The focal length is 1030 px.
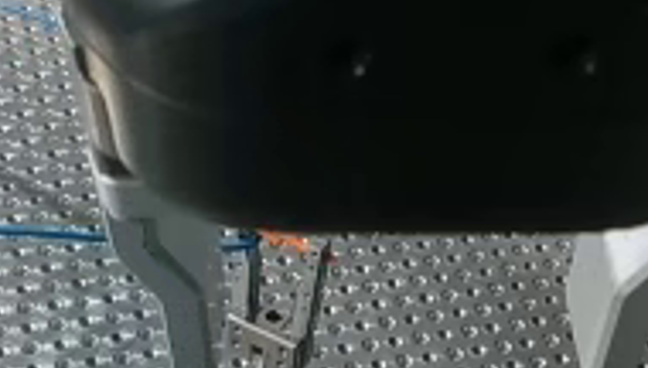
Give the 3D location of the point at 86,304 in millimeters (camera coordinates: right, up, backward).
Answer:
(-124, -63, -536)

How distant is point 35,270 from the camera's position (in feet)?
1.81

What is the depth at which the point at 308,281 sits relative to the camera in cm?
38.7

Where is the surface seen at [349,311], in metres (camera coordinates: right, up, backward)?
(0.014, -0.069, -0.556)

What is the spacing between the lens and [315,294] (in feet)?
1.27

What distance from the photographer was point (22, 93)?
0.68 metres

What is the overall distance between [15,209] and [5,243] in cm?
2.9

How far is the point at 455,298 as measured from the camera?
1.888 feet

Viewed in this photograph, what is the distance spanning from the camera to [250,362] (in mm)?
518

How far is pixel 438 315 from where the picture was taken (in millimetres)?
564

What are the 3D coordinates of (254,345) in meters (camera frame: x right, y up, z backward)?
(-0.026, -0.060, -0.378)

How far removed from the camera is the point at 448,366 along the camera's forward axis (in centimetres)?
53.4

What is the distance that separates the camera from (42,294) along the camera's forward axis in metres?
0.54
